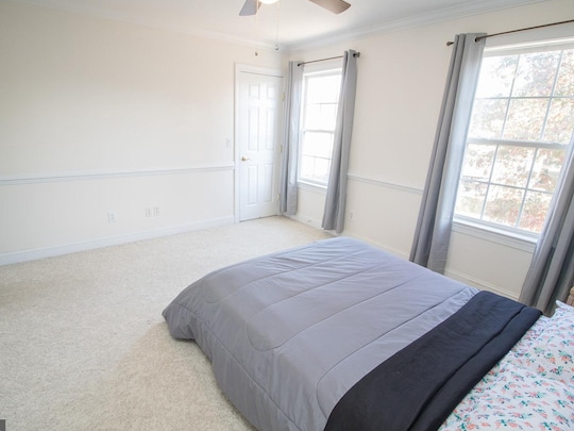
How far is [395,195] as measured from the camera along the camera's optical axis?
11.4 ft

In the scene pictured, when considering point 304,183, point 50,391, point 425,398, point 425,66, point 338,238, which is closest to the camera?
point 425,398

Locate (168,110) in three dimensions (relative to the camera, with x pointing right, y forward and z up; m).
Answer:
(-1.41, 3.59, 1.25)

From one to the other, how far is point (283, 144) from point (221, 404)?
3.65m

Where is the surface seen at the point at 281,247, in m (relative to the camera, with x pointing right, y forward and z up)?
(-0.08, 3.76, -0.39)

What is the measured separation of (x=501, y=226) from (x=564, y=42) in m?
1.43

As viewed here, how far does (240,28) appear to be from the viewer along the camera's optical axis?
3.50 metres

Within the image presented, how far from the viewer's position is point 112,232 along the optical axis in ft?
11.4

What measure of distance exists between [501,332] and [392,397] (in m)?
0.72

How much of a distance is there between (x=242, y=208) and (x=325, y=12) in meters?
2.64

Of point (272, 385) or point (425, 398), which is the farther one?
point (272, 385)

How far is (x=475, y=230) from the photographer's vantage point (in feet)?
9.52

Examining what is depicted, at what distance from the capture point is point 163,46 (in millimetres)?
3388

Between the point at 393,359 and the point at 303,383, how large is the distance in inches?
14.8

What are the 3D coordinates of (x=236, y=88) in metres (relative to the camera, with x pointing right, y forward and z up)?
(-0.68, 4.06, 1.67)

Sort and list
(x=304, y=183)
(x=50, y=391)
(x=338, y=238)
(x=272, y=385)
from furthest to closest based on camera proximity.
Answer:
1. (x=304, y=183)
2. (x=338, y=238)
3. (x=50, y=391)
4. (x=272, y=385)

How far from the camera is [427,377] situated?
1.16 m

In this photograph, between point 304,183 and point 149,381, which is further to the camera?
point 304,183

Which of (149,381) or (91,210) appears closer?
(149,381)

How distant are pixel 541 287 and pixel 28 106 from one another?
4661 millimetres

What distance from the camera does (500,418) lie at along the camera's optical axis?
3.00 ft

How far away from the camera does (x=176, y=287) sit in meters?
2.74

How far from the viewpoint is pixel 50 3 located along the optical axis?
270cm
